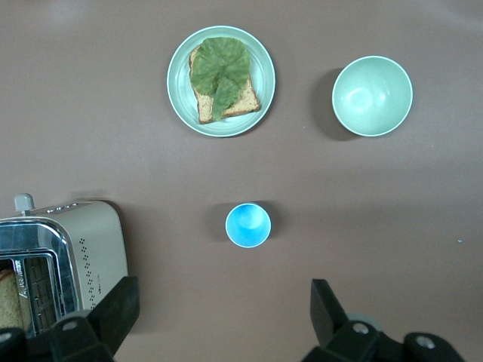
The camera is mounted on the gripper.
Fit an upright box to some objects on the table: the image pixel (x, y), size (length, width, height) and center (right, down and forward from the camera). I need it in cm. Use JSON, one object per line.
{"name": "mint green bowl", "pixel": [372, 96], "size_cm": [13.1, 12.9, 4.9], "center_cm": [22.8, -14.9, 52.4]}
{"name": "mint green plate", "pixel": [180, 93], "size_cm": [19.8, 19.7, 2.1], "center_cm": [-3.8, -18.3, 54.9]}
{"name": "blue cup", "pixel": [247, 225], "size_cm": [8.0, 6.8, 6.3], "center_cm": [1.3, 8.2, 54.8]}

